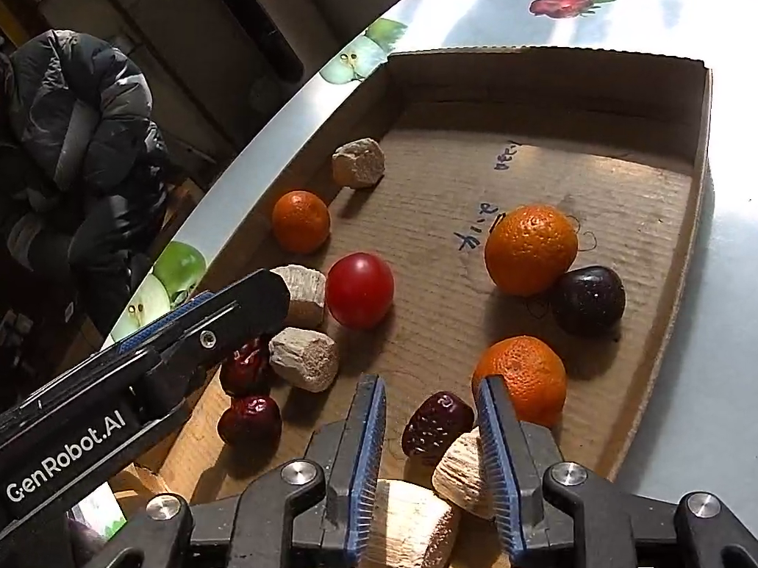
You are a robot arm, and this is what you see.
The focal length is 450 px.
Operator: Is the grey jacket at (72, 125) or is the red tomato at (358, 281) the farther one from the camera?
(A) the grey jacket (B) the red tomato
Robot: (A) the grey jacket
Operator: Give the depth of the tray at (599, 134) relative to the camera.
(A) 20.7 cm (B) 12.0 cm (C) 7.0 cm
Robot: (A) 20.7 cm
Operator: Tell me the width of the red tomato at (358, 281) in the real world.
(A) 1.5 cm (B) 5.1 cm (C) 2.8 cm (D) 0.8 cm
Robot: (C) 2.8 cm
